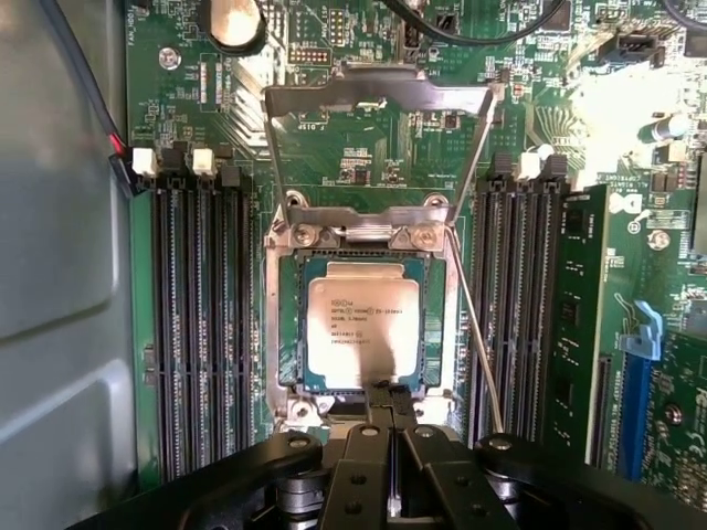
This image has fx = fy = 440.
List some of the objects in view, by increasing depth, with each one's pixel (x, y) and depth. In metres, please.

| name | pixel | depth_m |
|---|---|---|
| black cable | [69, 44] | 0.128 |
| black cable | [462, 40] | 0.145 |
| cylindrical capacitor | [235, 27] | 0.156 |
| green motherboard | [577, 216] | 0.156 |
| metal CPU socket bracket | [296, 226] | 0.162 |
| black RAM slot | [159, 221] | 0.164 |
| cylindrical capacitor | [674, 126] | 0.164 |
| black RAM slot | [229, 222] | 0.166 |
| black RAM slot | [241, 240] | 0.167 |
| black RAM slot | [515, 241] | 0.169 |
| black RAM slot | [525, 230] | 0.172 |
| black RAM slot | [192, 399] | 0.173 |
| black RAM slot | [602, 398] | 0.173 |
| black RAM slot | [219, 402] | 0.174 |
| black RAM slot | [476, 411] | 0.179 |

